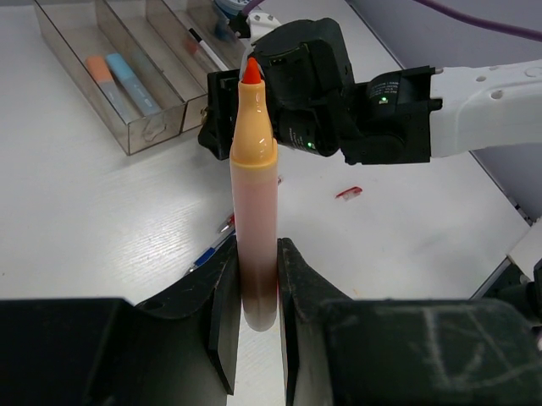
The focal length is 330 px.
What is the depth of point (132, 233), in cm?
37.5
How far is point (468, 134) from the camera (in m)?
0.264
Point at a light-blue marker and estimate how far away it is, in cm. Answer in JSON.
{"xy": [121, 69], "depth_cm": 44.5}
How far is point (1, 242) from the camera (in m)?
0.325
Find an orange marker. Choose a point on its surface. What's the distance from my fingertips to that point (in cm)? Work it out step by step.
Where the fingertips would meet: at (260, 244), depth ≈ 14.9 cm
Orange marker: at (255, 150), depth ≈ 9.4 cm
Ahead = object depth - fingertip depth = 9.4 - 14.9 = -5.5 cm
Right of the fingertips ≈ 0.1 cm
Down from the fingertips ≈ -3.3 cm
Straight-line distance = √(ahead² + right² + down²) = √((-5.5)² + 0.1² + (-3.3)²) = 6.4 cm
